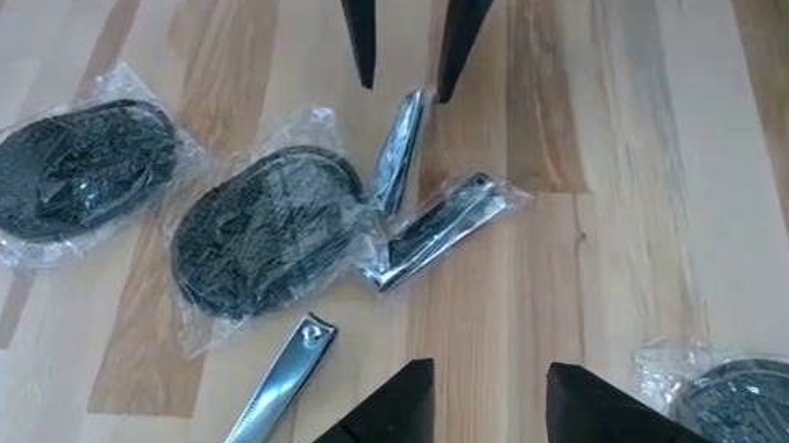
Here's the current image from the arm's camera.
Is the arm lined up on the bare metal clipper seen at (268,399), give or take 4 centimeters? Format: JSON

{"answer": false}

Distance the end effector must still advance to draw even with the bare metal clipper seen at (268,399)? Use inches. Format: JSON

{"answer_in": 3.5}

